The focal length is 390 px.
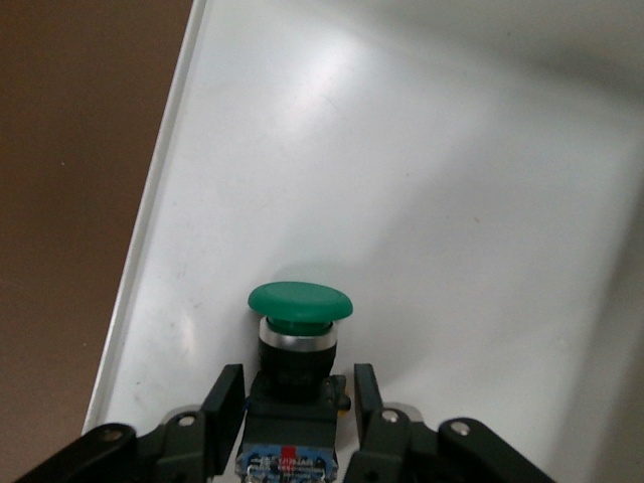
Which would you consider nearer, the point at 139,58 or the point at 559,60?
the point at 559,60

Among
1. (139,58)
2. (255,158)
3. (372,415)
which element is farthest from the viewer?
(139,58)

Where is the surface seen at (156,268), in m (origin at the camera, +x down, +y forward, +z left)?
(0.011, 0.165, 0.071)

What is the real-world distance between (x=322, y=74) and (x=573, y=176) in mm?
120

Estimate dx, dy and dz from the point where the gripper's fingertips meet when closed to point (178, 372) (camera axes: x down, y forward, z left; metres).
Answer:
(-0.003, 0.005, 0.052)

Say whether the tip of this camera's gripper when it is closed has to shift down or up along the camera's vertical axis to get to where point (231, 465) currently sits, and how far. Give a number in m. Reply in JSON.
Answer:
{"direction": "down", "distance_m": 0.034}

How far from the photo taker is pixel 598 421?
6.99 inches

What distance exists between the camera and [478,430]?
0.346ft

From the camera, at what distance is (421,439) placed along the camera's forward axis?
11.1cm

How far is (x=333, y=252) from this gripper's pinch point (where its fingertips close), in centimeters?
5.8

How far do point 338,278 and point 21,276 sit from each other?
206 mm

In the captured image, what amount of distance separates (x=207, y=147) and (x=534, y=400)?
0.186 m

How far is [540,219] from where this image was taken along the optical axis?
174mm

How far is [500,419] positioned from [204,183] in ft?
0.556

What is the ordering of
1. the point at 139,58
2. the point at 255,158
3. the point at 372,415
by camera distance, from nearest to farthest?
1. the point at 372,415
2. the point at 255,158
3. the point at 139,58

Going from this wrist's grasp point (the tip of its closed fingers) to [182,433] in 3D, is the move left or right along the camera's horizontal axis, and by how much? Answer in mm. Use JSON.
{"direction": "left", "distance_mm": 29}

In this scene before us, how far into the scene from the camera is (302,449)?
13.3 centimetres

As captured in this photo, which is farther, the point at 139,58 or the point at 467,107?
the point at 139,58

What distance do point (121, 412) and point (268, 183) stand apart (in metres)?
0.117

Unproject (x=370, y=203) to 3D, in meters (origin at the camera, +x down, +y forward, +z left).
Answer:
(-0.017, 0.169, -0.020)

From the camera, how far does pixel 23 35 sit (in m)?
0.227

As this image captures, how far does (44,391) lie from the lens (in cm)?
24.4

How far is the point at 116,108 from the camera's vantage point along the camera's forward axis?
0.234 m

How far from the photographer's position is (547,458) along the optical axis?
180mm

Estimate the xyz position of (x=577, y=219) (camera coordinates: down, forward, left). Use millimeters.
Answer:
(-11, 174, -114)

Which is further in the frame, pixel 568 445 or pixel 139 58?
pixel 139 58

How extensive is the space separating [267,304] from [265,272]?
31 millimetres
